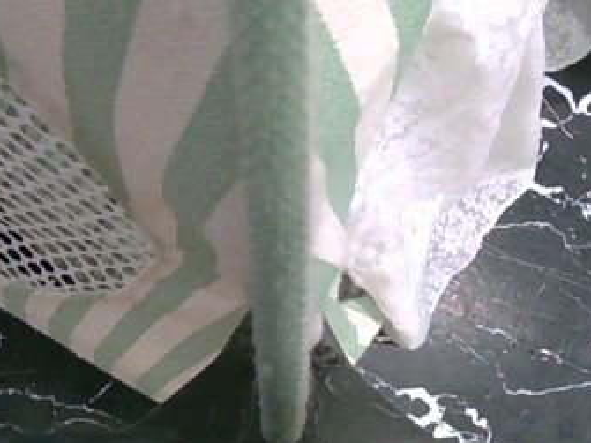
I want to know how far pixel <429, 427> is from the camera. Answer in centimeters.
Roughly 8.2 cm from the viewpoint.
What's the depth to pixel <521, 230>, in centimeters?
The camera is 34.5 cm from pixel <521, 230>.
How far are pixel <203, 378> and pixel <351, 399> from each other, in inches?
Close to 0.9 in.
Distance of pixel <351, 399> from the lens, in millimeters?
Maybe 92 mm.
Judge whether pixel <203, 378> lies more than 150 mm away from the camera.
No.
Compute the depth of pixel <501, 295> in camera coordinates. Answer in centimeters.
Somewhere near 34.1 cm.
